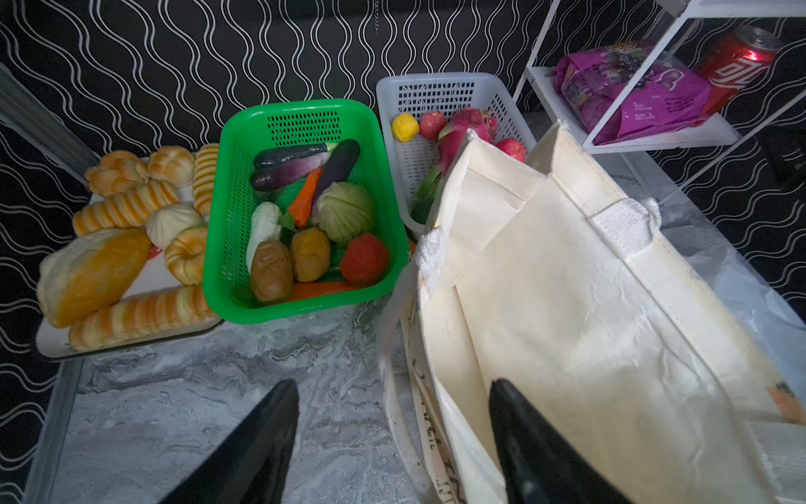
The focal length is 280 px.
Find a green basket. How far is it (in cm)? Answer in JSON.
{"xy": [275, 124], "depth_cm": 53.0}
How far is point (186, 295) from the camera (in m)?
0.400
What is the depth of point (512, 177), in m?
0.235
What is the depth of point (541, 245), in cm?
28.3
